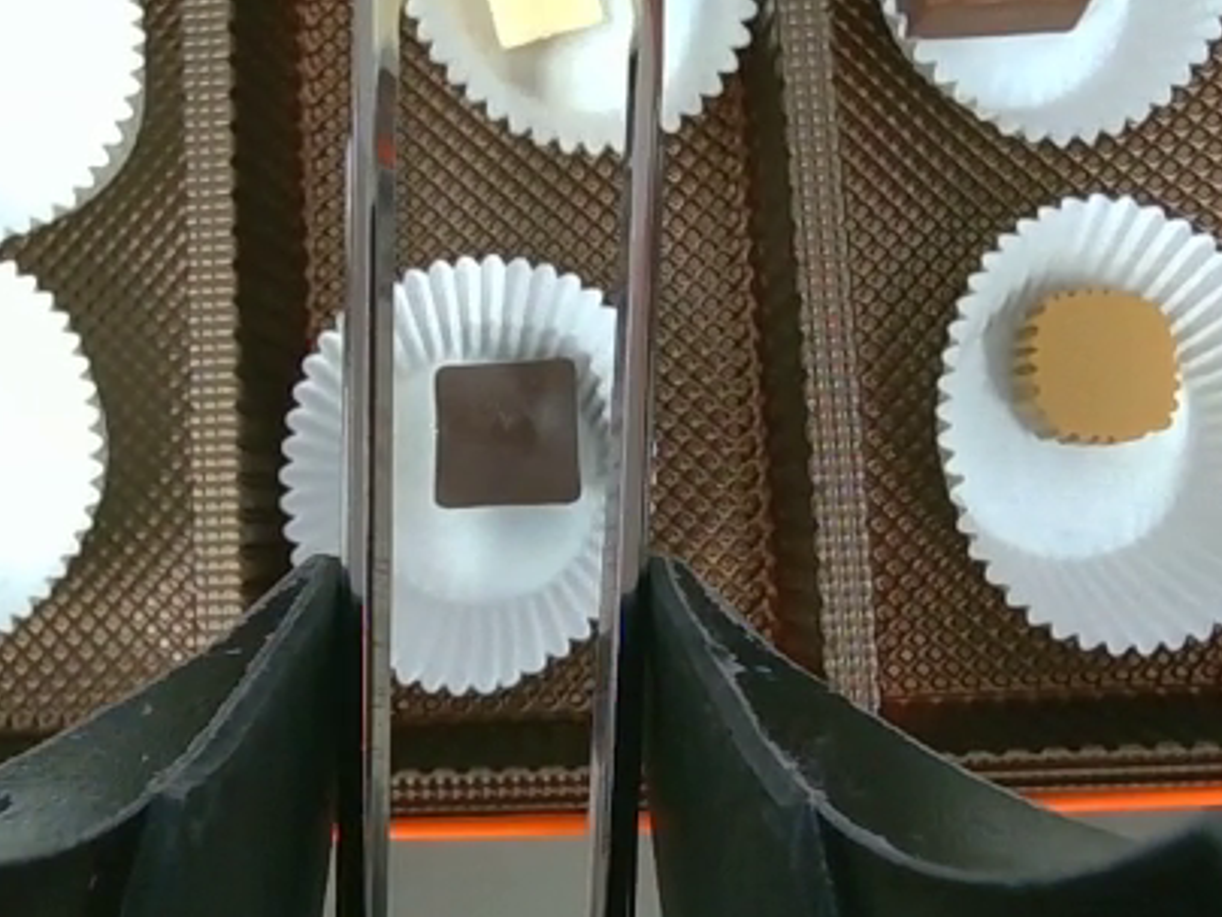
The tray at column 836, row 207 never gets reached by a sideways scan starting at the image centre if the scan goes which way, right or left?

left

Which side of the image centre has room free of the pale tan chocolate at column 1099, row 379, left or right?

left

